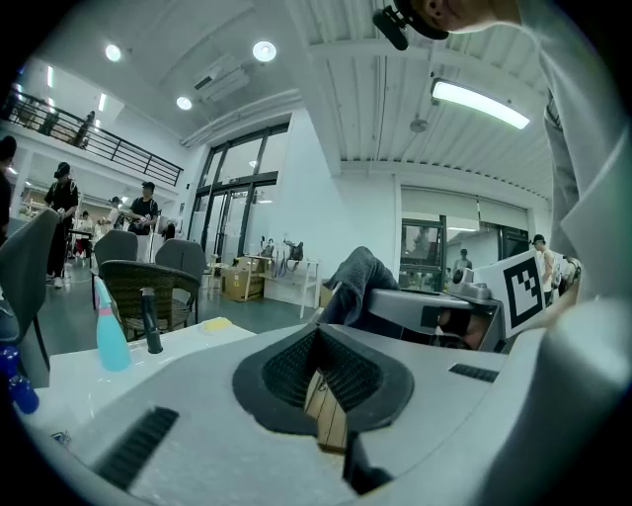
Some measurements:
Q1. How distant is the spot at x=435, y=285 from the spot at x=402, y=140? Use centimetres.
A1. 250.6 centimetres.

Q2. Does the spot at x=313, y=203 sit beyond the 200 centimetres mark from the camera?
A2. Yes.

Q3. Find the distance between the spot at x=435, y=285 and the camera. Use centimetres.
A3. 224.6 centimetres.

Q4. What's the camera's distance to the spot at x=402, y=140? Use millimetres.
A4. 1766 millimetres.

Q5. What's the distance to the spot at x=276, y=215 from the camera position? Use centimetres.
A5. 285.7 centimetres.

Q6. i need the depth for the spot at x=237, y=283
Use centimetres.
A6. 211.1 centimetres.

